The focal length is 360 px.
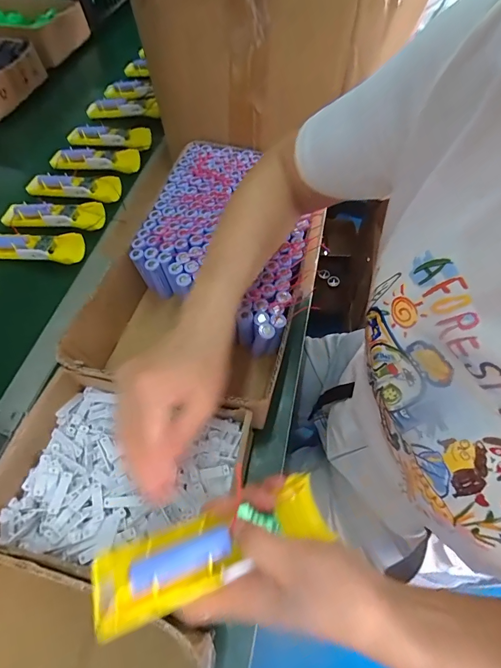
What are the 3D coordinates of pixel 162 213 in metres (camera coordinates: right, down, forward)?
(-0.120, -0.164, 0.492)

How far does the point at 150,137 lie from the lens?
666 mm

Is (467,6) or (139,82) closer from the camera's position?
(467,6)

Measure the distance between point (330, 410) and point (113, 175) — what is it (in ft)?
1.739

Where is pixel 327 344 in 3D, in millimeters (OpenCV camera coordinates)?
(135, 18, 634)

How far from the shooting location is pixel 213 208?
0.496 meters

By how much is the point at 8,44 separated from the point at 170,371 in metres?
0.847

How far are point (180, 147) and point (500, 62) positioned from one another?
539 mm

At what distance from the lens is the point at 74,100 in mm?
802

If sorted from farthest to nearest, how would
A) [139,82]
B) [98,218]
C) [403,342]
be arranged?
[139,82] > [98,218] > [403,342]

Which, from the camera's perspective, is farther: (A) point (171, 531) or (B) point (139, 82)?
(B) point (139, 82)

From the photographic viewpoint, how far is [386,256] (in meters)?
0.290

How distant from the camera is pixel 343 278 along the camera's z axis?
1.350 m

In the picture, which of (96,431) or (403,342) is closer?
(403,342)

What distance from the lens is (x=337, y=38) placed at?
44.2cm

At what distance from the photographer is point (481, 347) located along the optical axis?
208 mm

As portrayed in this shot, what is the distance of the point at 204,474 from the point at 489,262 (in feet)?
0.949

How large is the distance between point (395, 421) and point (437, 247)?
0.437ft

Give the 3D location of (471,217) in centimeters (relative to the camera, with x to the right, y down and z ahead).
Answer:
(13.4, -7.0, 21.9)

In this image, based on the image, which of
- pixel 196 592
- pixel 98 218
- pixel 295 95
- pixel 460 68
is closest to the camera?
pixel 460 68

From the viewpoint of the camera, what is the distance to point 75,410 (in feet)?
1.264

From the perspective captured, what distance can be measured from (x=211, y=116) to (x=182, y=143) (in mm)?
67

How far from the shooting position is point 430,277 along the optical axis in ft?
0.797
